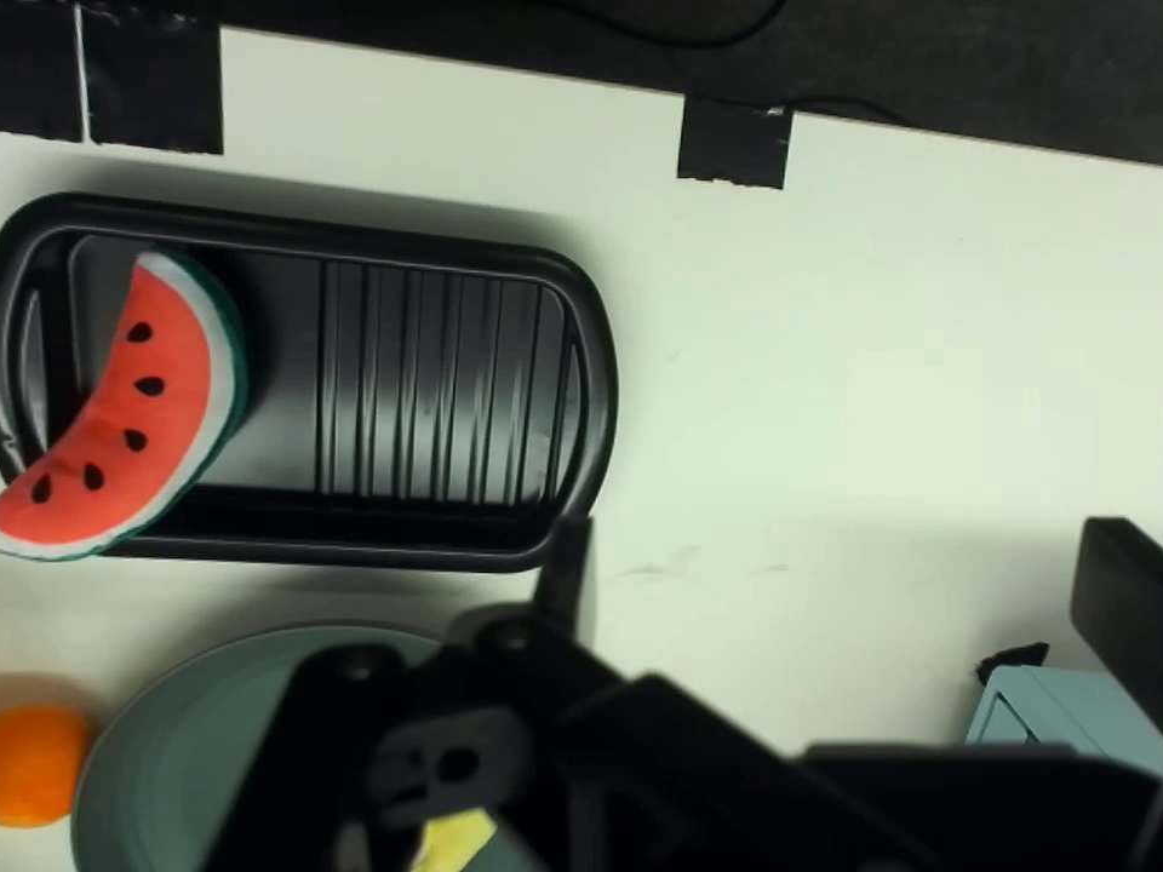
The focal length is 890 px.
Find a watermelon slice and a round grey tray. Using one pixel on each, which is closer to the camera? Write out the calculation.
Watermelon slice: pixel (145, 419), depth ≈ 34.5 cm
Round grey tray: pixel (228, 715), depth ≈ 44.6 cm
Comparison: 34.5 < 44.6
Closer to the camera: watermelon slice
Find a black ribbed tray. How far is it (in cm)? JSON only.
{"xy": [435, 376], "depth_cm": 40.5}
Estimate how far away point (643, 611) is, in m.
0.469
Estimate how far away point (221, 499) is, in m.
0.406
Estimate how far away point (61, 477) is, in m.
0.344
